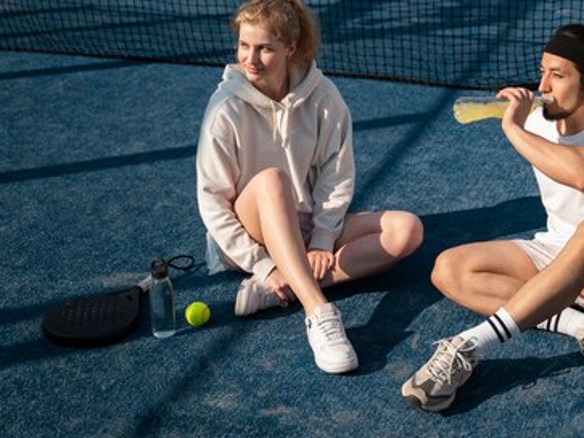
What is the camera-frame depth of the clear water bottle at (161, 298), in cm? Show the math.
Opposite edges: (159, 259), (165, 338)
Physical span across the line of sight ≈ 34.3 cm
Span in the image = sqrt((165 - 159)^2 + (338 - 259)^2) = 79 px
Focal length ≈ 1100 px
Distance = focal length * physical span / span in the image = 1100 * 34.3 / 79 = 477.6 cm
